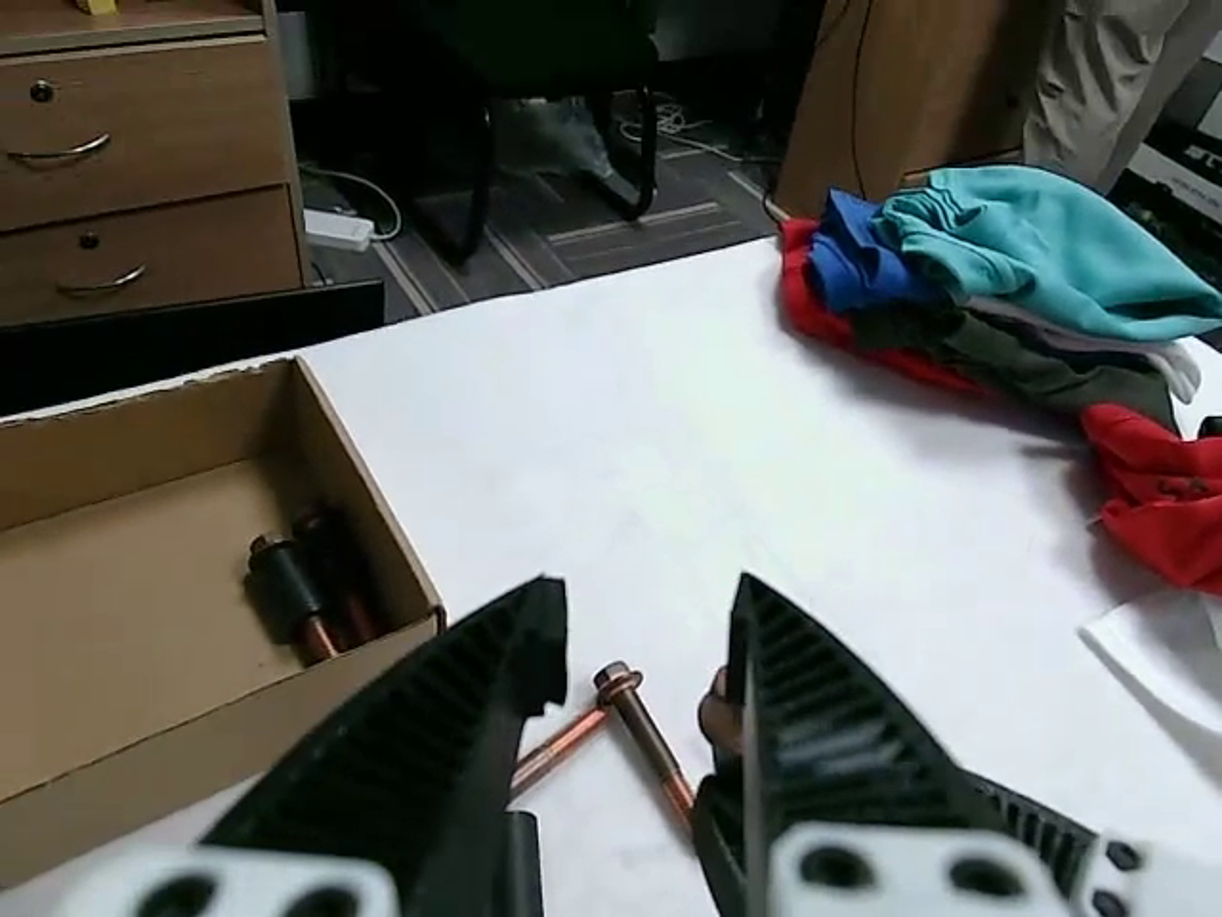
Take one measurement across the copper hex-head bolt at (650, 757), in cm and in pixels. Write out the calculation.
Physical span: about 5.4 cm
Opposite edges: (610, 666), (676, 816)
Apparent span = sqrt((676 - 610)^2 + (816 - 666)^2) = 164 px
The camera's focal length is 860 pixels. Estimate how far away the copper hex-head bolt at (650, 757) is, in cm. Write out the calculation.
Distance = focal length * physical span / apparent span = 860 * 5.4 / 164 = 28.3 cm
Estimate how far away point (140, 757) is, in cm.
25.8
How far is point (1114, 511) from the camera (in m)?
0.401
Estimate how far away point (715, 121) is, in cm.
200.4
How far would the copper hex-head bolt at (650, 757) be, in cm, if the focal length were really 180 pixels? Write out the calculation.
Distance = focal length * physical span / apparent span = 180 * 5.4 / 164 = 5.9 cm
